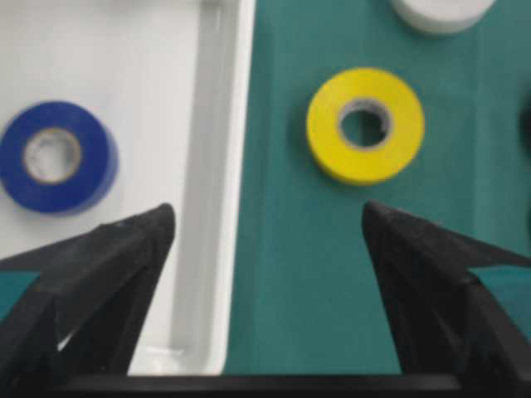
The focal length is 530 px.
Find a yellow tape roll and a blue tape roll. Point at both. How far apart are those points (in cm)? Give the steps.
Yellow tape roll: at (371, 90), depth ≈ 34.4 cm
Blue tape roll: at (75, 194), depth ≈ 33.7 cm
Offset across the image ≈ 20.2 cm
Depth offset = 34.4 − 33.7 = 0.7 cm
Straight-line distance = √(offset across the image² + depth offset²) = √(20.2² + 0.7²) = 20.2 cm
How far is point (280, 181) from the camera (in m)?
0.36
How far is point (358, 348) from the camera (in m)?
0.34
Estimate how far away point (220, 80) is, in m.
0.36
